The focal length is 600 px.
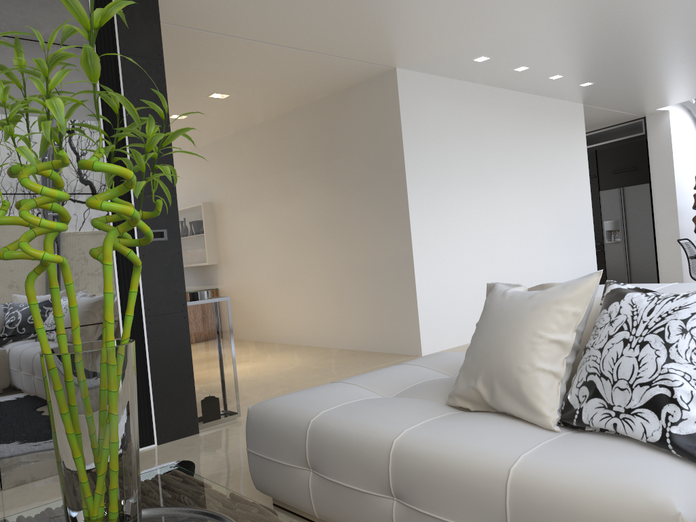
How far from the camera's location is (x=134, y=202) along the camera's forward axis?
3.78 metres

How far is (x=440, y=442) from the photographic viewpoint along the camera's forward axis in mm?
1930

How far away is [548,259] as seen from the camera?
7738mm

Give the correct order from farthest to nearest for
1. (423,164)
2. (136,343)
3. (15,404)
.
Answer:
(423,164) → (136,343) → (15,404)

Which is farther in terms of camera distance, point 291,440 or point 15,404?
point 15,404

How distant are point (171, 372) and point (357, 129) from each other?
11.9 feet

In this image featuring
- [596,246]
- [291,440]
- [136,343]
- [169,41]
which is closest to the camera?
[291,440]

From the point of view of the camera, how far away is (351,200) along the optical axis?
6670 mm

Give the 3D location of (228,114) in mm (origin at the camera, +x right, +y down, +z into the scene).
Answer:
(-1444, -1773, 7295)

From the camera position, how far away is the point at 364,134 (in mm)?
6435

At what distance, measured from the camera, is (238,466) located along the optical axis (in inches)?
129

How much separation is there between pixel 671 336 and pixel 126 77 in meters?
3.39

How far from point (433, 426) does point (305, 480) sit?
0.63 metres

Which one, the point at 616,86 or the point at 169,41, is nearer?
the point at 169,41

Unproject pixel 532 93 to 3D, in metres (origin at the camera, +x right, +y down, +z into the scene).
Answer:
(2.34, -2.12, 7.63)

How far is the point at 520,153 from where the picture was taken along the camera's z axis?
24.4ft

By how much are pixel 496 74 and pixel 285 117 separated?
257cm

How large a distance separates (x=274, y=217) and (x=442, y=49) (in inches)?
125

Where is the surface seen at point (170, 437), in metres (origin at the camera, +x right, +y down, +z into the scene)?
(-1.13, 1.13, 3.85)

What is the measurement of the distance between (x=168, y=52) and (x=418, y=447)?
4.23 meters

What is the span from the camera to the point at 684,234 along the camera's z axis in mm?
9677

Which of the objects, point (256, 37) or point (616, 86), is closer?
point (256, 37)

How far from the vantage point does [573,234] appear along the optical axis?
8182 millimetres
